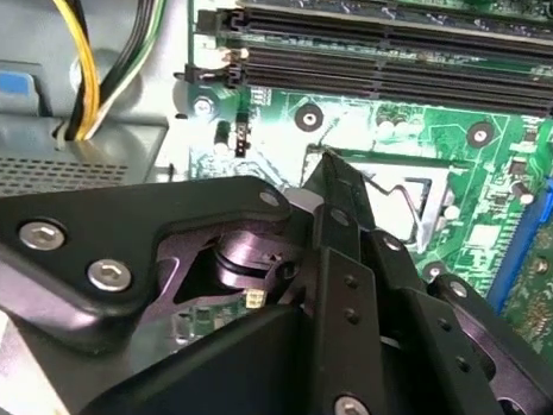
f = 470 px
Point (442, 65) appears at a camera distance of 0.182m.
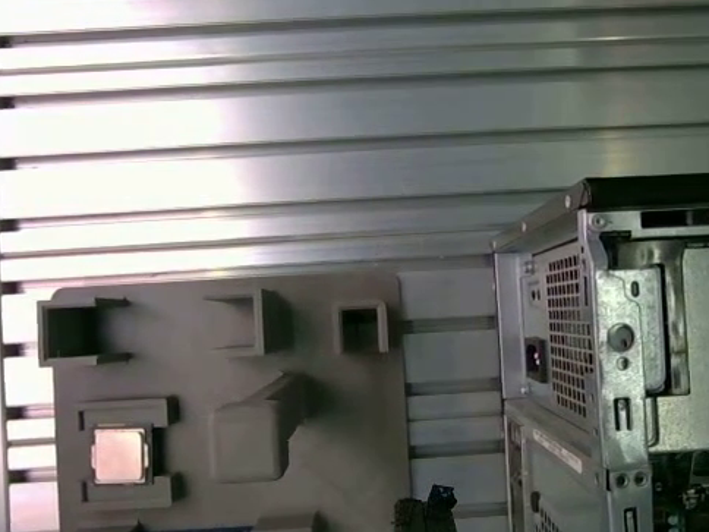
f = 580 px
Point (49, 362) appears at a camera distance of 0.332m.
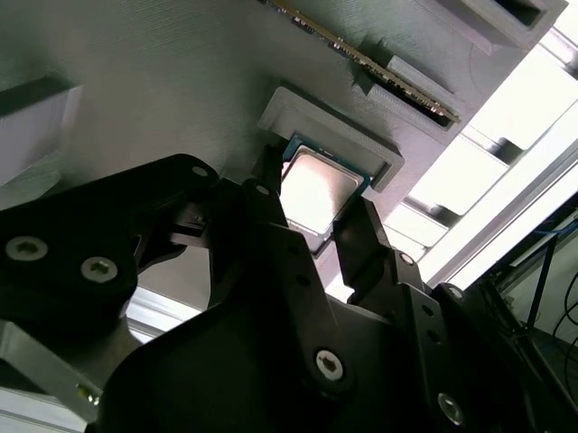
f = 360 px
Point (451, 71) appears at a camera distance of 0.135m.
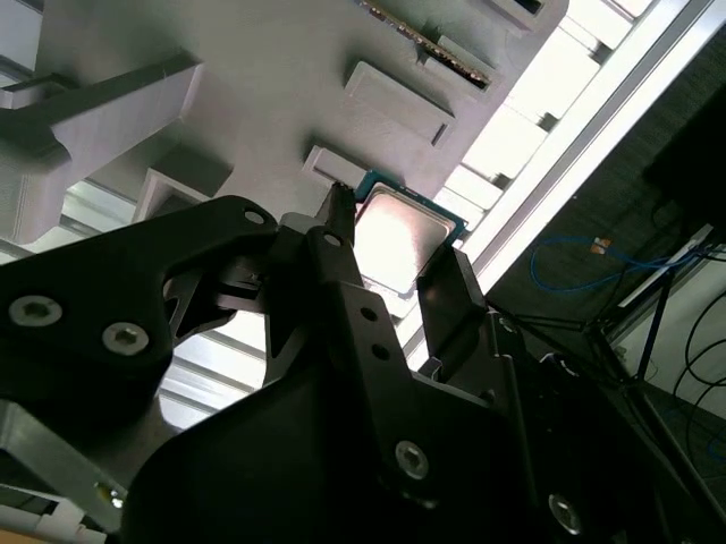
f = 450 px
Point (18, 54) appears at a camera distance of 0.233m.
